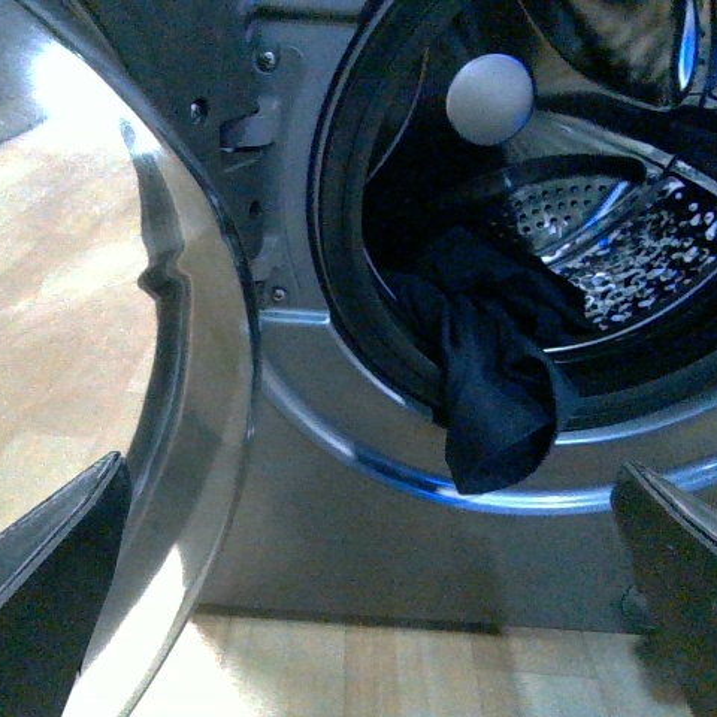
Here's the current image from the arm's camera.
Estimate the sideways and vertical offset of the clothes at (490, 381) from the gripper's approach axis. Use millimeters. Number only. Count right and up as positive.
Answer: (126, -166)
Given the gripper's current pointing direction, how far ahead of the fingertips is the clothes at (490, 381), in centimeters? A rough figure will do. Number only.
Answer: 30
